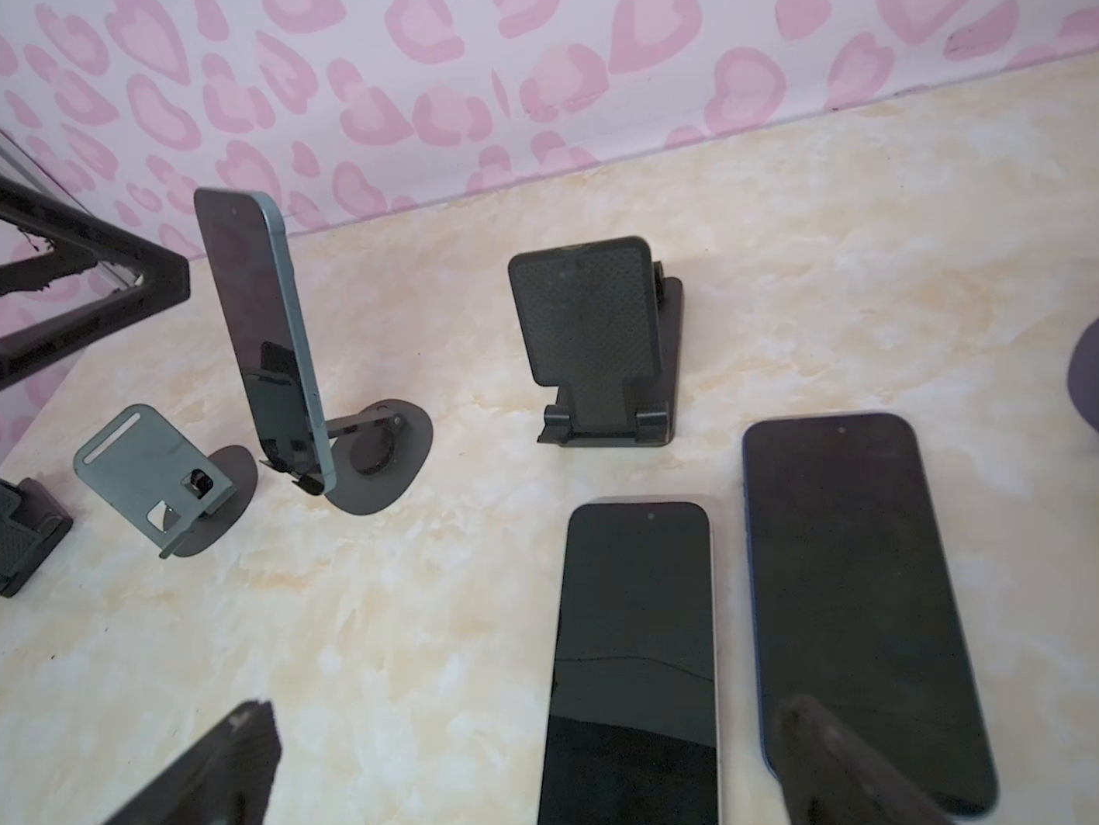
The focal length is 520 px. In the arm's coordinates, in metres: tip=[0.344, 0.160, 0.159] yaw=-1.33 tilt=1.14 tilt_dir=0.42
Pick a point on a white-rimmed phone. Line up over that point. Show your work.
White-rimmed phone: at (636, 691)
Where the gripper would land: (650, 788)
Gap right in the picture: about 0.000 m
Gap up in the picture: about 0.033 m
Picture right, in the arm's axes = (cos(yaw), sin(yaw)) = (cos(-1.33), sin(-1.33)) = (0.238, -0.971)
Picture up, in the arm's axes = (-sin(yaw), cos(yaw)) = (0.971, 0.238)
Move = gap right * picture right + gap up * picture up = 0.000 * (0.238, -0.971) + 0.033 * (0.971, 0.238) = (0.032, 0.008) m
Goal = tip + move = (0.344, 0.160) + (0.032, 0.008) = (0.376, 0.168) m
Distance to move = sqrt(0.032^2 + 0.008^2) = 0.033 m
Lined up before moving (within 0.02 m)? 0.033 >= 0.02, so no
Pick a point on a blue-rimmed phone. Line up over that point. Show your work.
Blue-rimmed phone: at (861, 609)
Where the gripper would land: (650, 788)
Gap right in the picture: about 0.091 m
Gap up in the picture: about 0.053 m
Picture right, in the arm's axes = (cos(yaw), sin(yaw)) = (cos(-1.33), sin(-1.33)) = (0.238, -0.971)
Picture up, in the arm's axes = (-sin(yaw), cos(yaw)) = (0.971, 0.238)
Move = gap right * picture right + gap up * picture up = 0.091 * (0.238, -0.971) + 0.053 * (0.971, 0.238) = (0.073, -0.076) m
Goal = tip + move = (0.344, 0.160) + (0.073, -0.076) = (0.417, 0.084) m
Distance to move = sqrt(0.073^2 + (-0.076)^2) = 0.105 m
Lined up before moving (within 0.02 m)? 0.105 >= 0.02, so no
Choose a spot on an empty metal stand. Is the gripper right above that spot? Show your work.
Empty metal stand: at (150, 481)
Where the gripper would land: (650, 788)
Gap right in the picture: about -0.288 m
Gap up in the picture: about 0.165 m
Picture right, in the arm's axes = (cos(yaw), sin(yaw)) = (cos(-1.33), sin(-1.33)) = (0.238, -0.971)
Picture up, in the arm's axes = (-sin(yaw), cos(yaw)) = (0.971, 0.238)
Move = gap right * picture right + gap up * picture up = -0.288 * (0.238, -0.971) + 0.165 * (0.971, 0.238) = (0.092, 0.319) m
Goal = tip + move = (0.344, 0.160) + (0.092, 0.319) = (0.436, 0.479) m
Distance to move = sqrt(0.092^2 + 0.319^2) = 0.332 m
Lined up (within 0.02 m)? 0.332 >= 0.02, so no
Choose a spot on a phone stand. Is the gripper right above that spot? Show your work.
Phone stand: at (381, 455)
Where the gripper would land: (650, 788)
Gap right in the picture: about -0.149 m
Gap up in the picture: about 0.181 m
Picture right, in the arm's axes = (cos(yaw), sin(yaw)) = (cos(-1.33), sin(-1.33)) = (0.238, -0.971)
Picture up, in the arm's axes = (-sin(yaw), cos(yaw)) = (0.971, 0.238)
Move = gap right * picture right + gap up * picture up = -0.149 * (0.238, -0.971) + 0.181 * (0.971, 0.238) = (0.140, 0.188) m
Goal = tip + move = (0.344, 0.160) + (0.140, 0.188) = (0.484, 0.348) m
Distance to move = sqrt(0.140^2 + 0.188^2) = 0.234 m
Lined up (within 0.02 m)? 0.234 >= 0.02, so no
